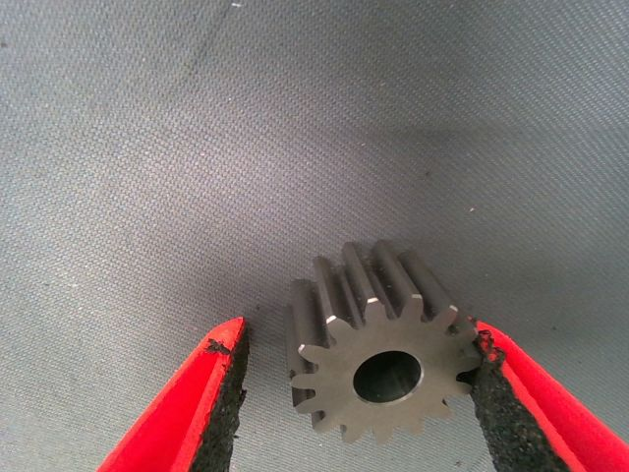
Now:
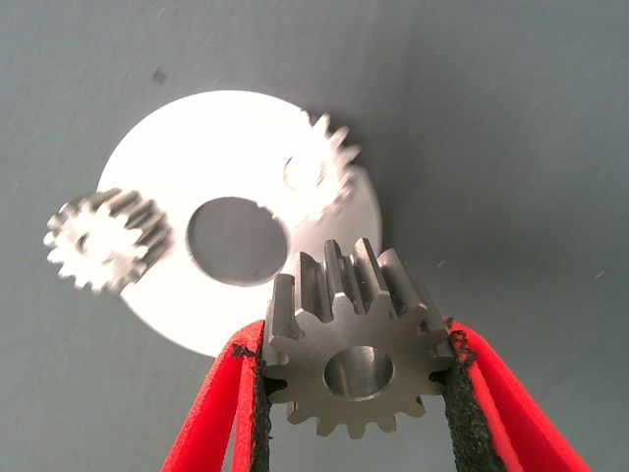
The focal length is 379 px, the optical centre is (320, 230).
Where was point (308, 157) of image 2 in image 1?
out of view
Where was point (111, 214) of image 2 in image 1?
out of view
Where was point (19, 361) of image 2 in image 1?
out of view
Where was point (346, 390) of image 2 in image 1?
moved
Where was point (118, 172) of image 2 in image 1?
out of view
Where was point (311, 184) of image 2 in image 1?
out of view
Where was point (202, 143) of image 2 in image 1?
out of view
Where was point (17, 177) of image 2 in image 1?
out of view
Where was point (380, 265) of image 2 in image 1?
on the gripper
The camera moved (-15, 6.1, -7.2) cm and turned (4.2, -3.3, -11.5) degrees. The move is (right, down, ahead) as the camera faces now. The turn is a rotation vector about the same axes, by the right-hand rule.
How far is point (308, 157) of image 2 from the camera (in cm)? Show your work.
Same point in image 1: out of view, so can't triangulate
Depth by eye ≈ 16.5 cm
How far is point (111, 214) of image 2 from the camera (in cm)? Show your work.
Same point in image 1: out of view, so can't triangulate
Depth by eye ≈ 15.0 cm
